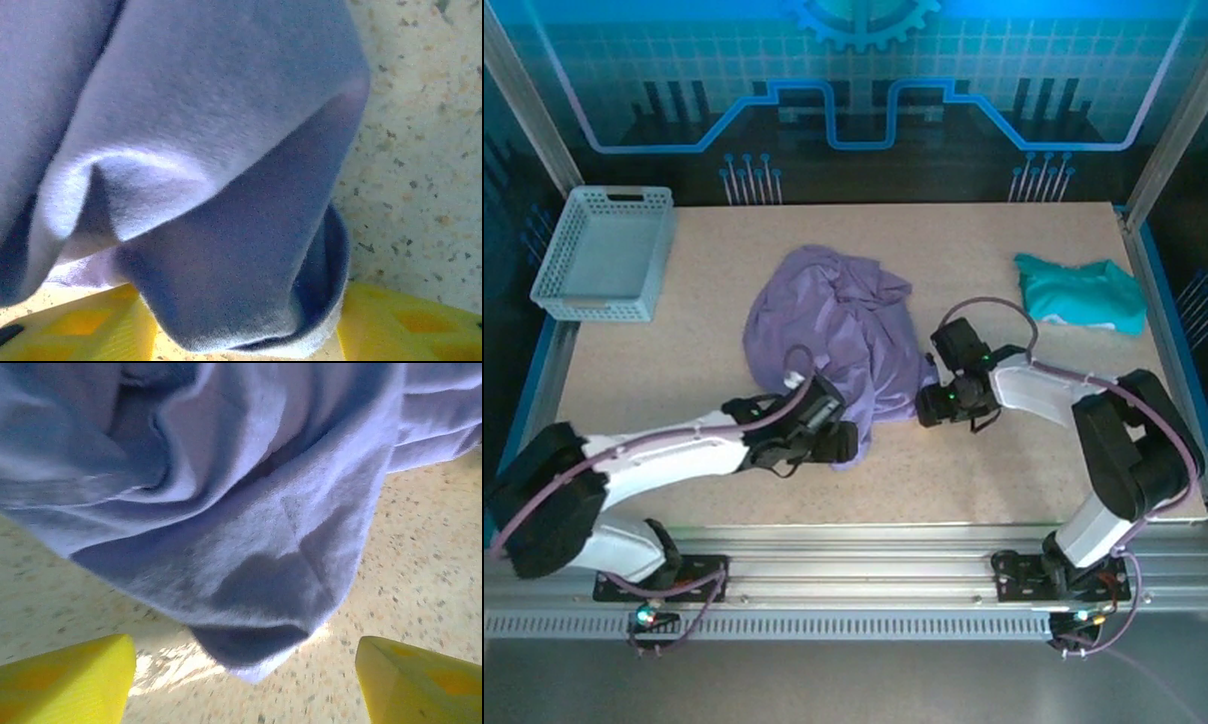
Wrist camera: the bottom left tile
**1.6 cm forward along the gripper axis — would that still leave it short of the t-shirt at column 249, row 498? (Y/N)**
Y

**gripper axis vs the t-shirt at column 249, row 498: inside 2 cm? (Y/N)**
N

